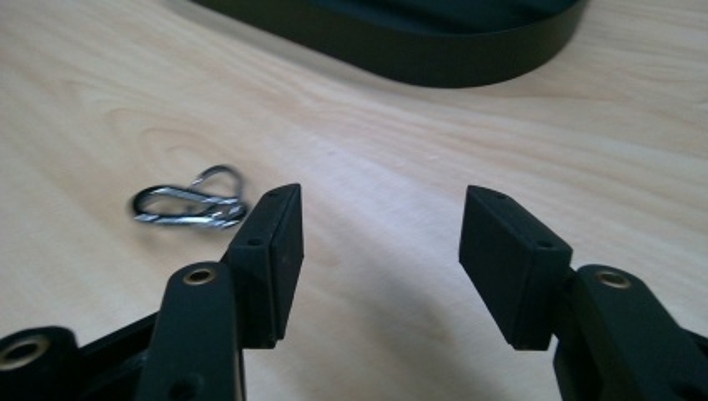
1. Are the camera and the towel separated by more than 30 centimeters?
No towel in view, so I can't say.
2. Is a clip in the frame?
yes
